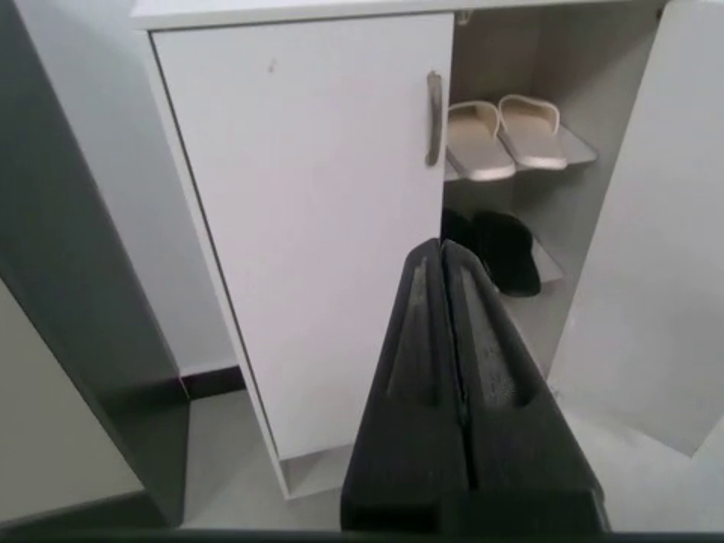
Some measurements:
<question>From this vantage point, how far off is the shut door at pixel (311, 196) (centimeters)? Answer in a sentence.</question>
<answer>I'd estimate 50.1 cm.</answer>
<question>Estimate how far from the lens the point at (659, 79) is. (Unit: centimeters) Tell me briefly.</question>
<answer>Looks like 50.1 cm.</answer>
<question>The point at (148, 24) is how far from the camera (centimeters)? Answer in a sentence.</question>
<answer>I'd say 37.9 cm.</answer>
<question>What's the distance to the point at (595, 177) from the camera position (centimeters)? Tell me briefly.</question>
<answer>Looks like 63.4 cm.</answer>
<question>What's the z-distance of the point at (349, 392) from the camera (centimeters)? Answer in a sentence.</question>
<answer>I'd estimate 71.9 cm.</answer>
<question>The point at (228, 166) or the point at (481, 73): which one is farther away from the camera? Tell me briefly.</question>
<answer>Looks like the point at (481, 73).</answer>
